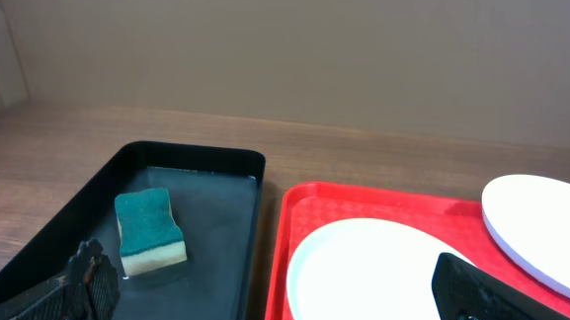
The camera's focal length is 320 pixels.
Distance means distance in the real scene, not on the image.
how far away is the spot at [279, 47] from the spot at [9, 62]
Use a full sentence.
The distance from the spot at [9, 62] to the spot at [279, 47] is 49.8 cm.

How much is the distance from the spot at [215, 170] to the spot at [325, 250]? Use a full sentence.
The Euclidean distance from the spot at [215, 170] to the spot at [325, 250] measures 18.7 cm.

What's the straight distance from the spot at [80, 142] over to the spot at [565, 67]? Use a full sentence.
The distance of the spot at [80, 142] from the spot at [565, 67] is about 80.5 cm.

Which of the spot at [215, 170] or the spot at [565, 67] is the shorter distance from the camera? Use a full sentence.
When the spot at [215, 170] and the spot at [565, 67] are compared by distance to the camera, the closer is the spot at [215, 170].

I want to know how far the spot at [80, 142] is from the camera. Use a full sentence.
The spot at [80, 142] appears at a camera distance of 48.6 cm.

